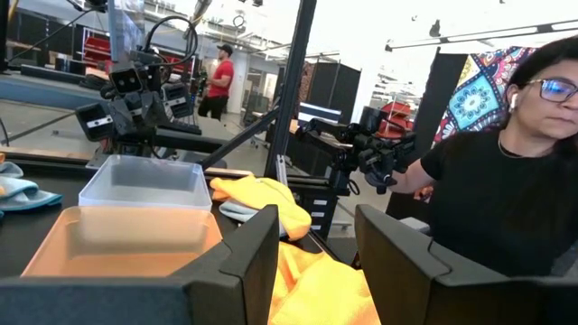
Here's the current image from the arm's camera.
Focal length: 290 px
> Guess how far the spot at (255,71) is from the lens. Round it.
4.43 m
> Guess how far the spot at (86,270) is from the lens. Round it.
0.36 m
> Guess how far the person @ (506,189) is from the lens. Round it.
0.66 m
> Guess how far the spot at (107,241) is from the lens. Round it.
0.39 m
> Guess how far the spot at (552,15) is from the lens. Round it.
3.05 m
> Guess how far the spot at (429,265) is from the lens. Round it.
0.06 m
